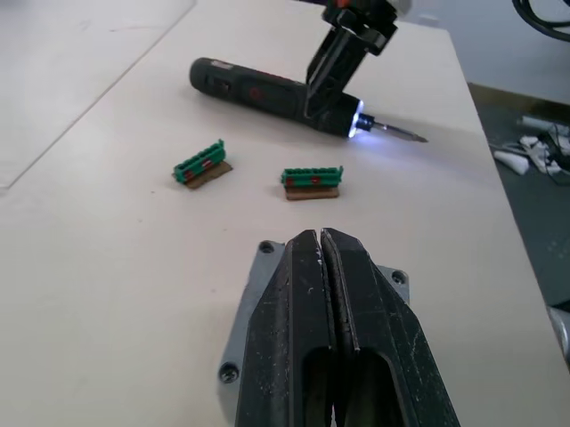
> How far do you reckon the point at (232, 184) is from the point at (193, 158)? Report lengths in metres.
0.034 meters.
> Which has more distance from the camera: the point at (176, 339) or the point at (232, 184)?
The point at (232, 184).
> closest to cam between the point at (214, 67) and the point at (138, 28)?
The point at (214, 67).
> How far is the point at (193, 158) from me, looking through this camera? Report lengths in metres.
0.252 meters.
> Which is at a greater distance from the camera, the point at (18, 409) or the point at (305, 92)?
The point at (305, 92).
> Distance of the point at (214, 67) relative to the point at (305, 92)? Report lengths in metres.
0.087 meters.
